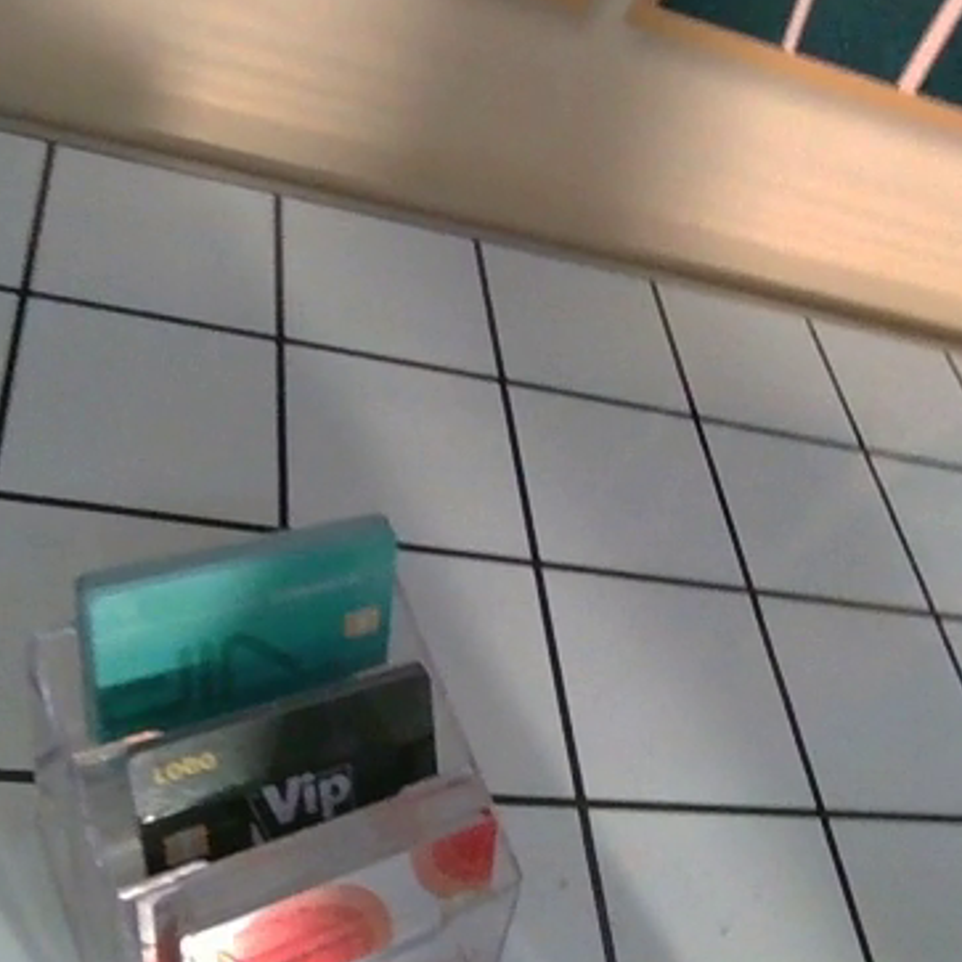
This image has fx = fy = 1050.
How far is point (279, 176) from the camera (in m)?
0.507
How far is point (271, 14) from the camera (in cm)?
45.7
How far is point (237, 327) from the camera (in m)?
0.427
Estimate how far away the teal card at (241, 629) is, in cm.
28.6
